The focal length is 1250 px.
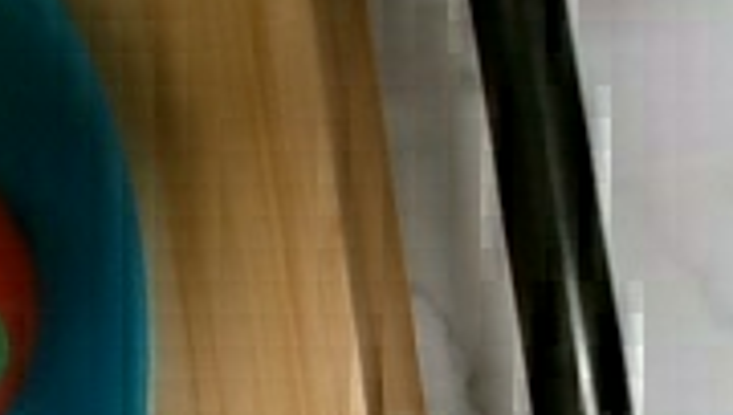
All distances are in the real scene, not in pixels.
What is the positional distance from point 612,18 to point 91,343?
199 mm

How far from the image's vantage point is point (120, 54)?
0.231m

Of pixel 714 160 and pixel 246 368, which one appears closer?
pixel 246 368

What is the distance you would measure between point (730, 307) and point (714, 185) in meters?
0.034

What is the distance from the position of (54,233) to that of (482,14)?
0.347ft

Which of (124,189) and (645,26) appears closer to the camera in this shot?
(124,189)

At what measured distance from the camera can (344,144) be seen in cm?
25.1

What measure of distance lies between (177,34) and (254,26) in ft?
0.047

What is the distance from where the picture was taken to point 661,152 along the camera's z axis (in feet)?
1.138

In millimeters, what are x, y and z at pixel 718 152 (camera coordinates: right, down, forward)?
(98, -15, 345)

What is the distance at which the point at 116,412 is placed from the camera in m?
0.204

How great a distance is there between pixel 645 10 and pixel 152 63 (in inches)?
6.71

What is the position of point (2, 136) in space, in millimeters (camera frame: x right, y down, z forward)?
(-62, -12, 216)

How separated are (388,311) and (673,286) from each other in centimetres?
8.0

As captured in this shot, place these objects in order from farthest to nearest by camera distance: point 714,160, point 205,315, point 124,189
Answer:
1. point 714,160
2. point 205,315
3. point 124,189

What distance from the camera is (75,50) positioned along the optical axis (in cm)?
20.8

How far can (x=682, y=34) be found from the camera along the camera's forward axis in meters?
0.348

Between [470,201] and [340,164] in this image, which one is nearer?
[340,164]

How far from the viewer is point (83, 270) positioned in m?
0.208

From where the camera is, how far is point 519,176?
26.2 cm

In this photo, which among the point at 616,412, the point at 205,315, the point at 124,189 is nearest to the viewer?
the point at 124,189

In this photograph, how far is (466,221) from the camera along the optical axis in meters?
0.353

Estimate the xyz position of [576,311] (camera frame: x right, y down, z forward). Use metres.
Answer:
(0.043, 0.021, 0.258)
